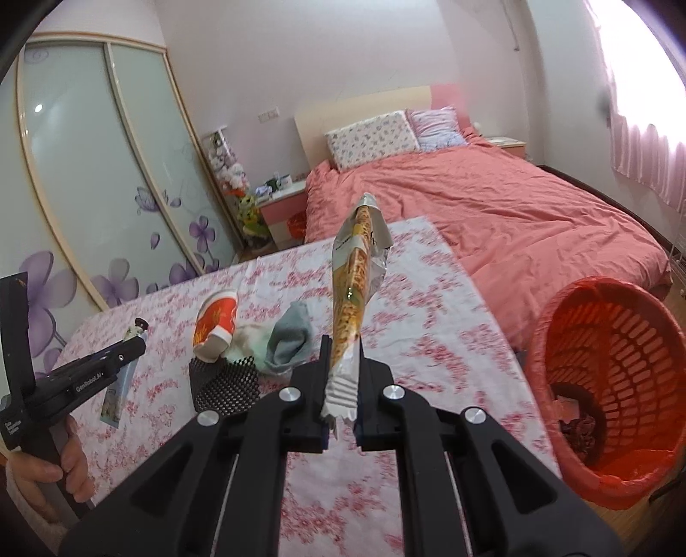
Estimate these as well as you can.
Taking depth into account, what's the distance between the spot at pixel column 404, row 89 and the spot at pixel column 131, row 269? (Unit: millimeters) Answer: Approximately 2327 mm.
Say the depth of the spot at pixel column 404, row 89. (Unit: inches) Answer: About 68.1 in from the camera.
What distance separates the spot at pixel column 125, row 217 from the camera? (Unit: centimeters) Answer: It's about 105.8 cm away.
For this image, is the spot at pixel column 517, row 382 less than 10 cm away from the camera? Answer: no
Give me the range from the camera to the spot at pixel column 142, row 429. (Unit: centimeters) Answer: Somewhere near 22.9 cm.
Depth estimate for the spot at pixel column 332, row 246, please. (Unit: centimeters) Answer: The camera is 45.6 cm from the spot at pixel column 332, row 246.
